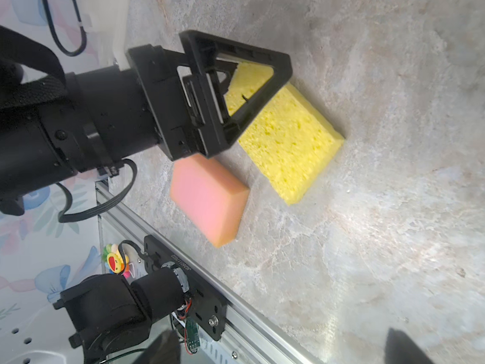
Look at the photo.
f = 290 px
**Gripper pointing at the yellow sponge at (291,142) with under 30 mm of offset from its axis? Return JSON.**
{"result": true}

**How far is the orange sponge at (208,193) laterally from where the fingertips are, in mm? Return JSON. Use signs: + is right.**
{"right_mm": -77}

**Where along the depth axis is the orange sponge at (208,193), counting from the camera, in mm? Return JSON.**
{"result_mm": 313}

